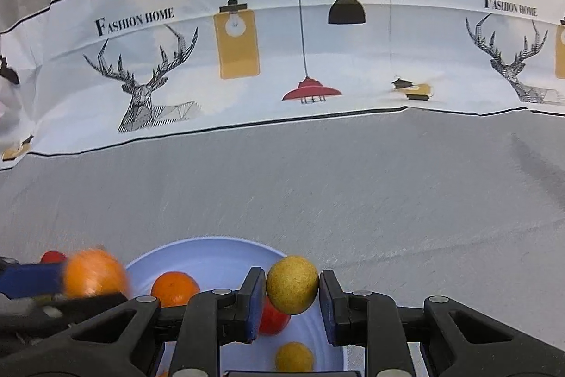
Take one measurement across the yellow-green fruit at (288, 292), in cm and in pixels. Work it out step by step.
Real size: about 2.4 cm
Endpoints: (282, 312), (300, 257)
Size in the image = sqrt((300 - 282)^2 + (312 - 257)^2) = 58 px
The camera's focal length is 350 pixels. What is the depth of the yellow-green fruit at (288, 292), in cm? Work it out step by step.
Distance from the camera = focal length * real size / size in the image = 350 * 2.4 / 58 = 14.5 cm
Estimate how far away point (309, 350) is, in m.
0.225
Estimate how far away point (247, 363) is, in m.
0.231
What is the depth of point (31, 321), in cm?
10.5
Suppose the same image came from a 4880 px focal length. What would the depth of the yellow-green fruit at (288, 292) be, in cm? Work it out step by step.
Distance from the camera = focal length * real size / size in the image = 4880 * 2.4 / 58 = 201.9 cm
